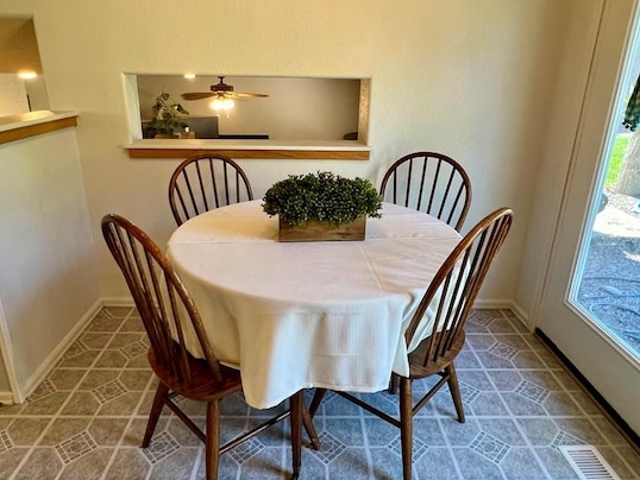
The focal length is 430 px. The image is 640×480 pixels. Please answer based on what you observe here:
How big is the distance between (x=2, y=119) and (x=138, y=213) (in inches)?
30.2

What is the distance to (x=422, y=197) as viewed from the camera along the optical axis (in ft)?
8.16

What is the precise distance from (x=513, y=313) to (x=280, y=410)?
1619 mm

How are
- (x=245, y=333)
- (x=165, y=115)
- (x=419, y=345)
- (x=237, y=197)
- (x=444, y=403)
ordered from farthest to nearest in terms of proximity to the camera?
(x=165, y=115) → (x=237, y=197) → (x=444, y=403) → (x=419, y=345) → (x=245, y=333)

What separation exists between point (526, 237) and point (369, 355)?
1.75 meters

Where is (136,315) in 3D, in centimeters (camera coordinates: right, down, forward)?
(-110, 45, 252)

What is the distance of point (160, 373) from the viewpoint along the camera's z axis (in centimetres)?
137

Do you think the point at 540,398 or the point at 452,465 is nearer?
the point at 452,465

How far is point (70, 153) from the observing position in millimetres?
2216

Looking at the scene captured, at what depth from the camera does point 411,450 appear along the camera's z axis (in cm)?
144

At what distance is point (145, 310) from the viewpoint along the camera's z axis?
4.20 feet

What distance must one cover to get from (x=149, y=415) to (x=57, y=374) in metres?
0.58

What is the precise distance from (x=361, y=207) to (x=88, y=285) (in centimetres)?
177

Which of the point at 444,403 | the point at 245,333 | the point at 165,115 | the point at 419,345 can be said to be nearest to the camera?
the point at 245,333

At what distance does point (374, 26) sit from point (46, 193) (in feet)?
5.95

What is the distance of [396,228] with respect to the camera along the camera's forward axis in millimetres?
1748

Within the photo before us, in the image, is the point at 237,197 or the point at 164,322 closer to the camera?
the point at 164,322

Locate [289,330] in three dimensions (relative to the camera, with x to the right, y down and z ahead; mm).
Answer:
(-85, 254, 1194)

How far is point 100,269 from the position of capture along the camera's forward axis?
2520mm

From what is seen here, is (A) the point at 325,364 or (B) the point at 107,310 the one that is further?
(B) the point at 107,310

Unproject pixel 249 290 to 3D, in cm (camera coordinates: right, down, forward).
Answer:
(-20, 14, 122)

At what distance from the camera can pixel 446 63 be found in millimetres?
2237

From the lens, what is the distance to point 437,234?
1.70m
